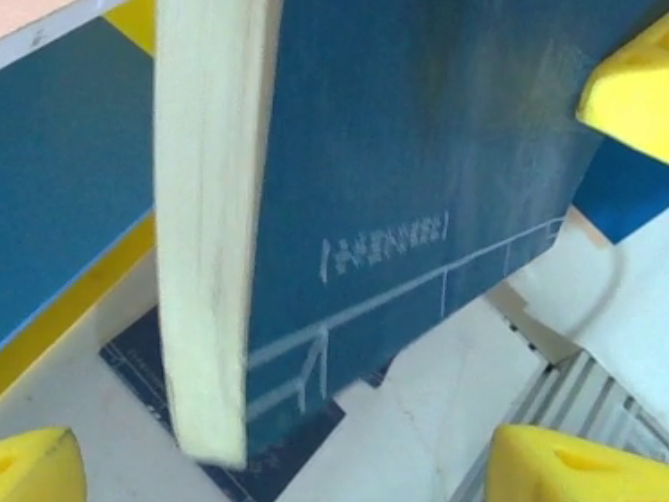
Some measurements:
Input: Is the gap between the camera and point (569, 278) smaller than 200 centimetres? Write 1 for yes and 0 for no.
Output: 1
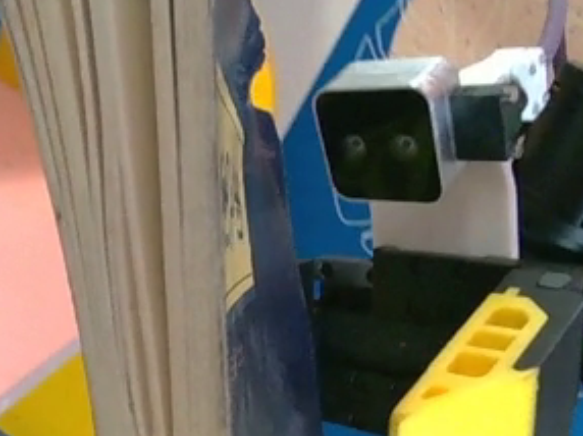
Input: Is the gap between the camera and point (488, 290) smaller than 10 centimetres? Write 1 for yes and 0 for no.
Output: 0
